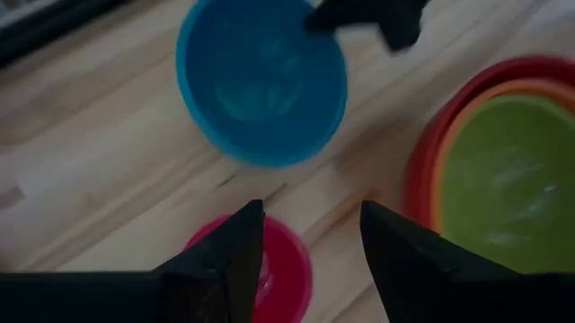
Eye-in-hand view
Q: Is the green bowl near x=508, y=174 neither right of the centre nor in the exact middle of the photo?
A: no
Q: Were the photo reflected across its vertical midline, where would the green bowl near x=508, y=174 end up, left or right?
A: left
